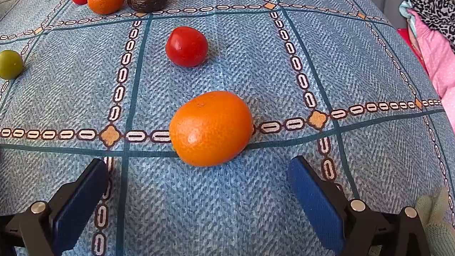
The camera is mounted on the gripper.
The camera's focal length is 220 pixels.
### is a 4.4 centimeters opening between the fingers too small for the red tomato at pixel x=186, y=45? Return JSON.
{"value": false}

### Is the red tomato at pixel x=186, y=45 down or up from the orange at pixel x=210, y=128 as it appears in the image? Return JSON.
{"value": "up"}

### With the gripper camera view in mind, would the orange at pixel x=210, y=128 be wider than 2.4 centimeters? Return JSON.
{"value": true}

### Thinking about the red tomato at pixel x=186, y=45, would the orange at pixel x=210, y=128 need to go farther away from the camera or closer to the camera to end up in the same spot? Return JSON.
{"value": "farther"}

